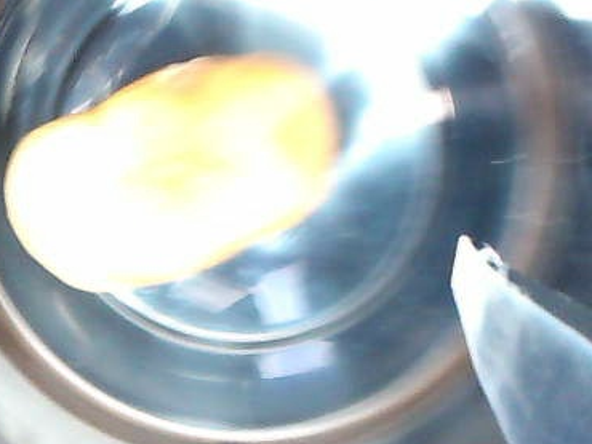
[request] fingertips—the potato distance (metres)?
[reply] 0.056m.
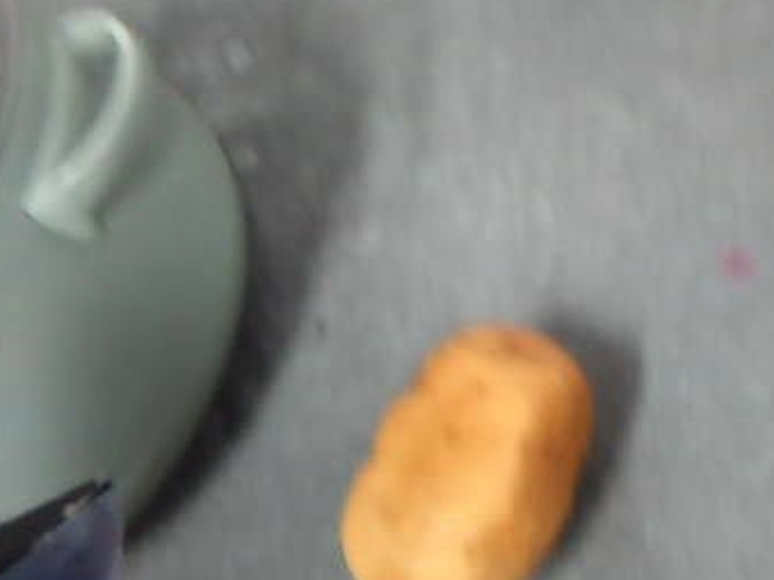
[request] fingertips—the potato distance (metres)?
[reply] 0.152m.
